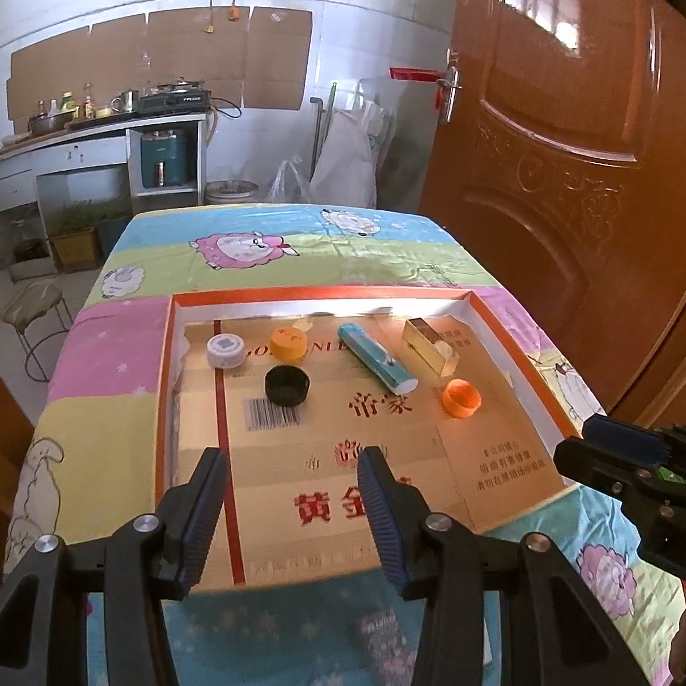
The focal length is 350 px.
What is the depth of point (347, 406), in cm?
24.0
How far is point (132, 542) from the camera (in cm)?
6.8
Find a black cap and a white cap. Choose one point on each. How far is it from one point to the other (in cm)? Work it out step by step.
Black cap: at (287, 385), depth ≈ 23.6 cm
White cap: at (224, 349), depth ≈ 25.8 cm
Offset in the image plane ≈ 5.4 cm
Depth offset = 25.8 - 23.6 = 2.2 cm
Straight-line distance = sqrt(offset in the image plane^2 + depth offset^2) = sqrt(5.4^2 + 2.2^2) = 5.8 cm
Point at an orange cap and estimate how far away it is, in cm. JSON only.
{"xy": [460, 398], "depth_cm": 24.5}
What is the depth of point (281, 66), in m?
1.374
